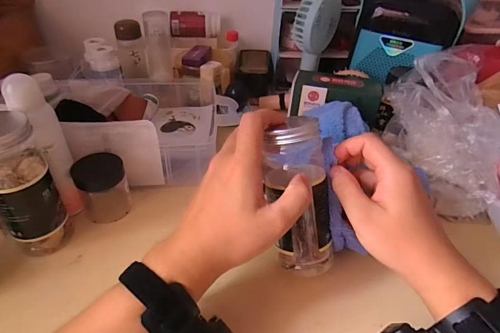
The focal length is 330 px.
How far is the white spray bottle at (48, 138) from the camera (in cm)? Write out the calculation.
Opposite edges: (7, 75), (83, 208)
Actual size: about 16.8 cm
Apparent size = sqrt((83 - 7)^2 + (208 - 75)^2) = 153 px
Distance from the camera = focal length * actual size / apparent size = 330 * 16.8 / 153 = 36.2 cm
